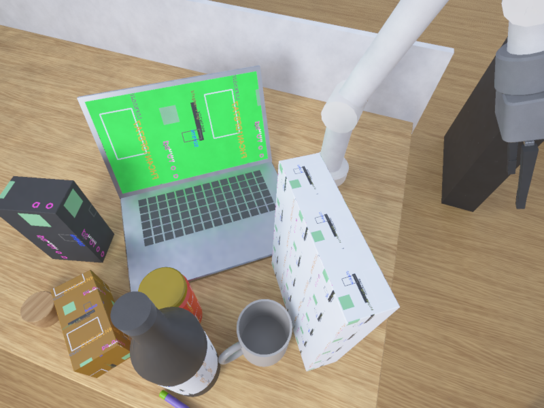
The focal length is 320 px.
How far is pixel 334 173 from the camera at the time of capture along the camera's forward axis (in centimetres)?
68.2

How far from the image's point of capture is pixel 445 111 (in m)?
1.947

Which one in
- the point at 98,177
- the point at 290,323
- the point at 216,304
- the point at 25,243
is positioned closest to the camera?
the point at 290,323

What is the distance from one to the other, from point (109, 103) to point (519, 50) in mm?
623

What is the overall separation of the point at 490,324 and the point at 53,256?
1.442m

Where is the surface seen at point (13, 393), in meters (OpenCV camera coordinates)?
(-0.849, 0.623, 1.048)

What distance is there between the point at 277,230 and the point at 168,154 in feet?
1.021

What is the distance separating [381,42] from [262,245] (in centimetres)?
38.3

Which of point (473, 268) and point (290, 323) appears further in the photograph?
point (473, 268)

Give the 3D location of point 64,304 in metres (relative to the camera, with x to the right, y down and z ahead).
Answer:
(-0.305, 0.148, 0.469)

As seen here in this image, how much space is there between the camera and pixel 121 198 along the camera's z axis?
65.5 cm

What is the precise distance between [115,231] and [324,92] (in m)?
0.615

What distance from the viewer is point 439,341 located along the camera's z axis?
46.51 inches

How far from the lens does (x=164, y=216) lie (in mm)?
634

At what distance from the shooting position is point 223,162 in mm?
690

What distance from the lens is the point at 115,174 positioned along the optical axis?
629 millimetres

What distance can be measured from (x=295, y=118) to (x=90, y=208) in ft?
1.723

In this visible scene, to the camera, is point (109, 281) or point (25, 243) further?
point (25, 243)

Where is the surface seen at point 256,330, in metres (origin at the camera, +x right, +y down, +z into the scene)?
(-0.025, 0.207, 0.523)

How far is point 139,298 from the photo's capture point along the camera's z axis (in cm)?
25.1

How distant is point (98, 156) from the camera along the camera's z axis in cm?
73.6

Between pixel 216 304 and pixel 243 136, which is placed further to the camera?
pixel 243 136

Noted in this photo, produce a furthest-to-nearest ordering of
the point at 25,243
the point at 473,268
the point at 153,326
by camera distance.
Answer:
1. the point at 473,268
2. the point at 25,243
3. the point at 153,326
